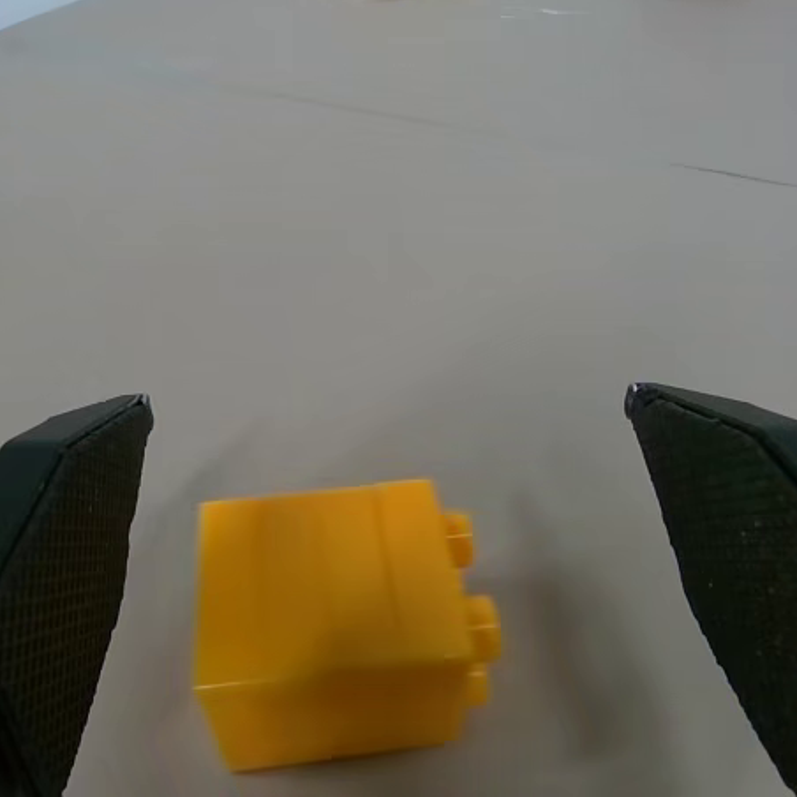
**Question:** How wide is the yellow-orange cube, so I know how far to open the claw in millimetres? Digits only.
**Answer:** 46

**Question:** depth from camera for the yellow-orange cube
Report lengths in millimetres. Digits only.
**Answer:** 101

